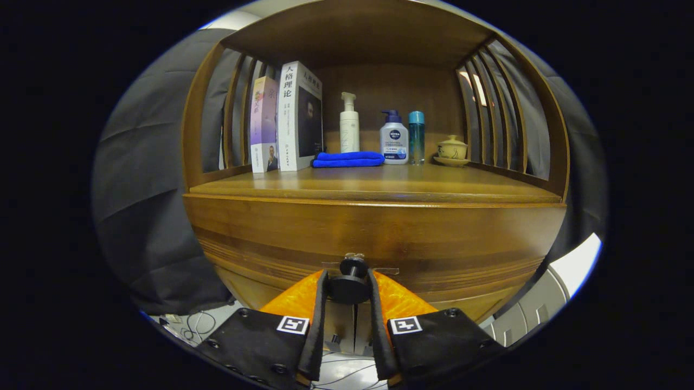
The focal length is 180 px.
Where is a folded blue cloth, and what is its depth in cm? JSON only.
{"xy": [348, 158], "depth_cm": 32.7}
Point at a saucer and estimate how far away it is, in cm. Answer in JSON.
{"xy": [452, 162], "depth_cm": 34.9}
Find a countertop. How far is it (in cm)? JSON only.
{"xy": [374, 184], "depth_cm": 17.4}
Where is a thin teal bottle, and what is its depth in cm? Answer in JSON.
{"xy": [416, 136], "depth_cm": 35.2}
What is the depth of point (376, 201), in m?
0.141
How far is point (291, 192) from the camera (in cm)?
15.7
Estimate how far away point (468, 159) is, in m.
0.400
